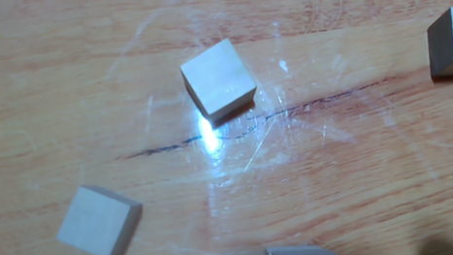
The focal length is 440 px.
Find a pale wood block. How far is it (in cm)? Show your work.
Position in the image: (102, 218)
Endpoints: (68, 209), (131, 235)
Span in the image = √((131 − 68)² + (235 − 209)²) = 68 px
True span ≈ 3.8 cm
Distance = focal length × true span / span in the image = 440 × 3.8 / 68 = 24.6 cm
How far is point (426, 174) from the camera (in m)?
0.26
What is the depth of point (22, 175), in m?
0.26
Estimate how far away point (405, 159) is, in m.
0.26
